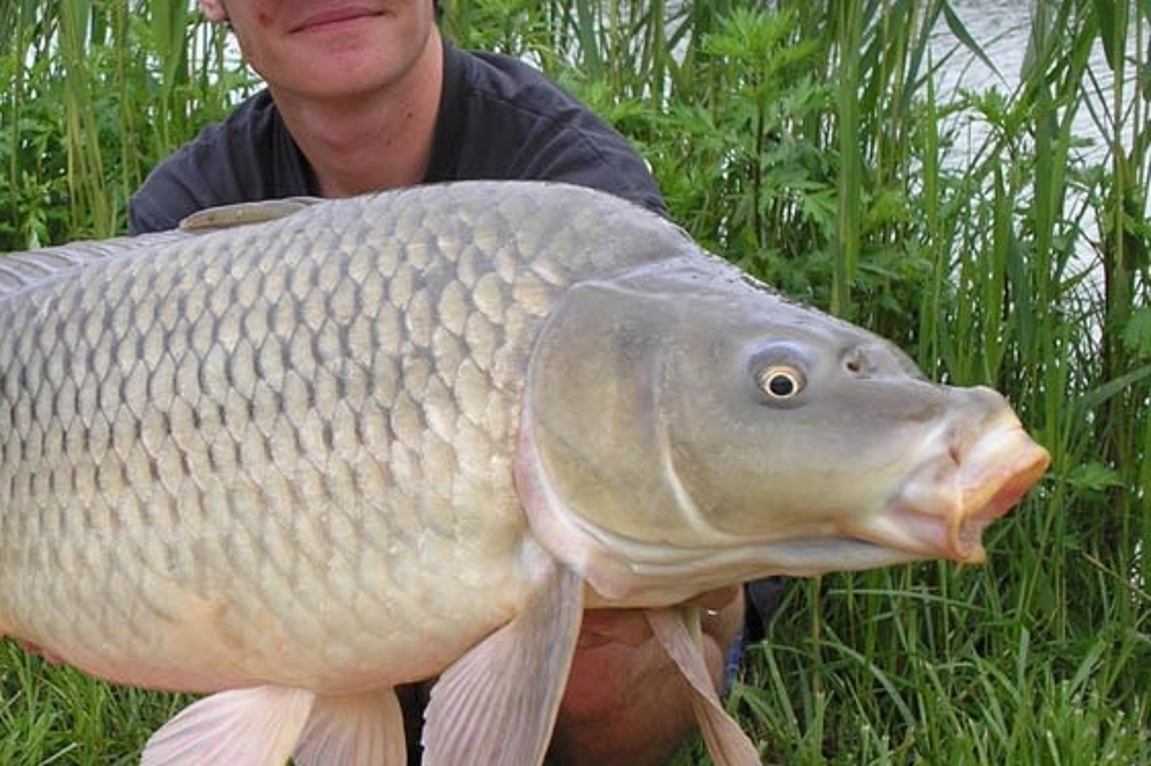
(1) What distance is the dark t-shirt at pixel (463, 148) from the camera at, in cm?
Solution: Depth: 205.9cm.
